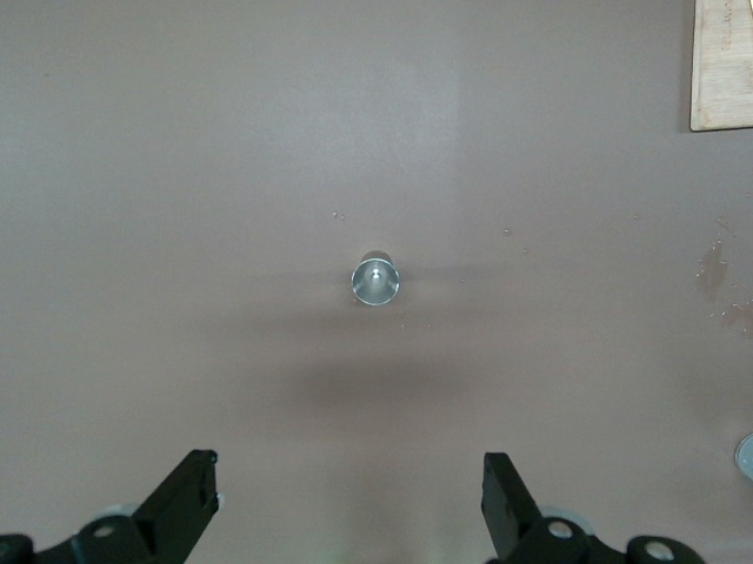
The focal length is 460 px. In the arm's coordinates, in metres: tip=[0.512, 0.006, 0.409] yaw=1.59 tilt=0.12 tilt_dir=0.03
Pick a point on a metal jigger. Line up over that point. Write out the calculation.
Metal jigger: pixel (374, 281)
Where the gripper would land: (370, 280)
Error right in the picture ≈ 0.004 m
Error up in the picture ≈ -0.001 m
Picture right, in the arm's axes = (cos(yaw), sin(yaw)) = (cos(1.59), sin(1.59)) = (-0.019, 1.000)
Picture up, in the arm's axes = (-sin(yaw), cos(yaw)) = (-1.000, -0.019)
Move = error right · picture right + error up · picture up = 0.004 · (-0.019, 1.000) + (-0.001) · (-1.000, -0.019) = (0.001, 0.004) m
Target = tip + move = (0.512, 0.006) + (0.001, 0.004) = (0.513, 0.010) m
Distance to move = √(0.001² + 0.004²) = 0.004 m
Already lined up (within 0.02 m)? 0.004 < 0.02, so yes
